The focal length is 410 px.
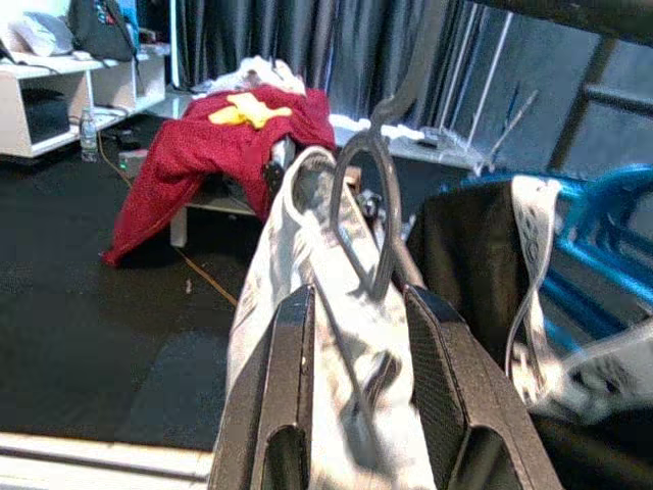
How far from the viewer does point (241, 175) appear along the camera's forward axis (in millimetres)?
1209

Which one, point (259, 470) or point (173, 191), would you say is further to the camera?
point (173, 191)

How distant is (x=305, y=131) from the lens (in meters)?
1.413

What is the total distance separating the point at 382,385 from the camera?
13.3cm

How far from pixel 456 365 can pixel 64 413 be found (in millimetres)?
1083

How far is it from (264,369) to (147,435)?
0.986 metres

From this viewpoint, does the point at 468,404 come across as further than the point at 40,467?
No

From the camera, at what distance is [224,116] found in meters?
1.378

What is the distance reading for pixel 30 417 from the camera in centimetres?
89.2

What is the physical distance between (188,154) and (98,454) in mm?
782

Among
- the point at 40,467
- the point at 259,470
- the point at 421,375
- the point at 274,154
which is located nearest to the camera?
the point at 259,470

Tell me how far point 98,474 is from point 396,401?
93.4 centimetres

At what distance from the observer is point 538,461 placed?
63 millimetres

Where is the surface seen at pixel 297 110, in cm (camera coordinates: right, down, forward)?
(-10.1, -47.3, 150.9)

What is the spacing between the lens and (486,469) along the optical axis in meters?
0.068

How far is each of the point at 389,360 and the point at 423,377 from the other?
0.159 ft

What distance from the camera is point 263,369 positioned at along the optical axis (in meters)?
0.077

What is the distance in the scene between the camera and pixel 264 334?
0.087m

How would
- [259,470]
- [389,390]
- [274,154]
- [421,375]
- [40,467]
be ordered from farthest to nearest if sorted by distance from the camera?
[274,154], [40,467], [389,390], [421,375], [259,470]

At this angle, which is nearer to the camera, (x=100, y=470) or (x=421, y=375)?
(x=421, y=375)

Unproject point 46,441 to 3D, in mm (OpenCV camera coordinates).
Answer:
(-575, 414, 861)

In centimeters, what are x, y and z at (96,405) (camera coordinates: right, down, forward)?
(-51.5, 37.1, 93.6)
